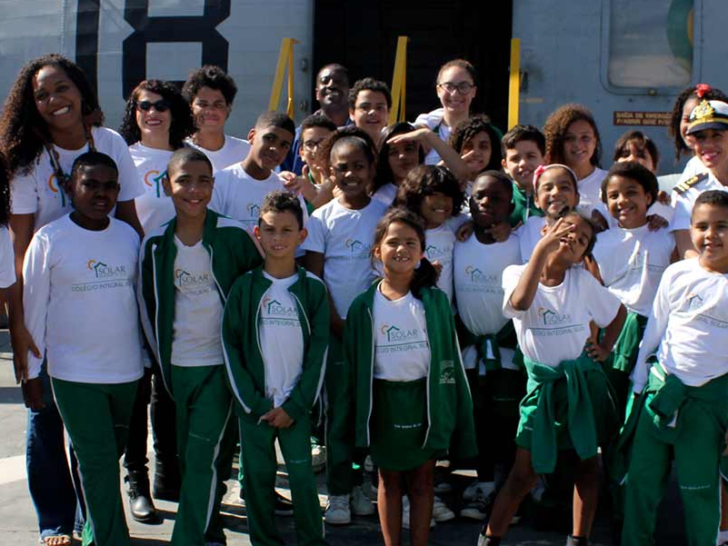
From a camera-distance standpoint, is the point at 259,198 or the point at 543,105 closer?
the point at 259,198

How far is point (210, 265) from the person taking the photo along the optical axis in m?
4.16

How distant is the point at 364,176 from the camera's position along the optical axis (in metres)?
4.66

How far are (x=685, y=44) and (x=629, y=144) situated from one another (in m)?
2.95

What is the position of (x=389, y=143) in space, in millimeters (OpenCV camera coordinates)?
(115, -581, 4984)

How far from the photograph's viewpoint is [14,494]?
5.22 metres

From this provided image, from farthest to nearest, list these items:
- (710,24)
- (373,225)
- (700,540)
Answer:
1. (710,24)
2. (373,225)
3. (700,540)

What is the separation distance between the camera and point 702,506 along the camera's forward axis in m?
3.98

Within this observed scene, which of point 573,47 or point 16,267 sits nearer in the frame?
point 16,267

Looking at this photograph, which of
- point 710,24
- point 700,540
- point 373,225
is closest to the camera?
point 700,540

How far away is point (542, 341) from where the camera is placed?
4.26m

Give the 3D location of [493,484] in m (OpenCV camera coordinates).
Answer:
(0.59, 0.97, 5.02)

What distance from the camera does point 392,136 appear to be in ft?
16.6

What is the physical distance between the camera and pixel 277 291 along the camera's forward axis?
4152 millimetres

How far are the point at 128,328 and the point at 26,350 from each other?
15.1 inches

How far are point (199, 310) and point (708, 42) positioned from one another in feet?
16.9

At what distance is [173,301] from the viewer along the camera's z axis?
13.5 ft

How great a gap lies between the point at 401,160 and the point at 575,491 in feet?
5.44

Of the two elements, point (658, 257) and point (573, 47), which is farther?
point (573, 47)

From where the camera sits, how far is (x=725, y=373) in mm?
4017

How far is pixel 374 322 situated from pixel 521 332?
1.97ft

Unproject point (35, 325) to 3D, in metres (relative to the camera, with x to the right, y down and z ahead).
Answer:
(-1.21, 0.20, 4.10)

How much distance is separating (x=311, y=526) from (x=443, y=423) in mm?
626
